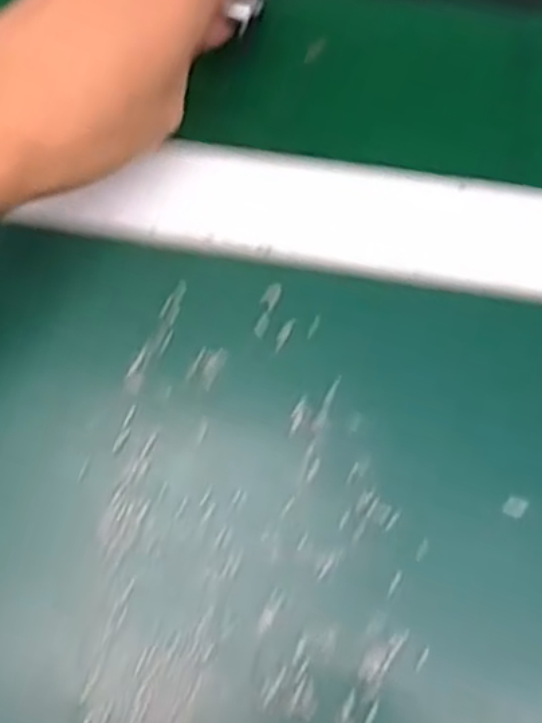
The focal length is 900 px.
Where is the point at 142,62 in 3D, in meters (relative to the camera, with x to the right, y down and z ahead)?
(-0.041, -0.097, 0.280)

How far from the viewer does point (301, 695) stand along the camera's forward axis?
27.6 cm

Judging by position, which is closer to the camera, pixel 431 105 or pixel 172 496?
pixel 172 496

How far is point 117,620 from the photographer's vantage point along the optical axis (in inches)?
11.14

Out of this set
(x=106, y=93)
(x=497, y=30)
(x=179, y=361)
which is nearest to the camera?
(x=106, y=93)

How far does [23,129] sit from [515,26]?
22.8 cm

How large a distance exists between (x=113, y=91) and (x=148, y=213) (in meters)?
0.058

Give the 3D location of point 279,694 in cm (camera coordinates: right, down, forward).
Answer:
(0.2, 9.3, 27.6)

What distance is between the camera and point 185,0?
0.283 meters

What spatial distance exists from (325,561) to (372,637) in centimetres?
2.5

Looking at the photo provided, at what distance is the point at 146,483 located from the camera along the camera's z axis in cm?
29.6

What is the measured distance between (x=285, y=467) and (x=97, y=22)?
0.154 meters

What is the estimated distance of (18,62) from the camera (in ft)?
0.861

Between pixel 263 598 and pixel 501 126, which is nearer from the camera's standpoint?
pixel 263 598

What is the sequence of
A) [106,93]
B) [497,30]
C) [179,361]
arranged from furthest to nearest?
1. [497,30]
2. [179,361]
3. [106,93]

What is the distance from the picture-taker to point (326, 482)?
296 millimetres

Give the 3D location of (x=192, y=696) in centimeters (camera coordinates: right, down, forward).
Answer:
(-2.3, 9.4, 27.6)

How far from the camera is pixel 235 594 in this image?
0.936 feet

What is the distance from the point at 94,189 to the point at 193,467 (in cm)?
10.7

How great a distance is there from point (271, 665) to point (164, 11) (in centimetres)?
20.3

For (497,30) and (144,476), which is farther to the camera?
(497,30)

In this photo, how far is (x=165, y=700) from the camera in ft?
0.904

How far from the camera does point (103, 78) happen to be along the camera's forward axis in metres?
0.275
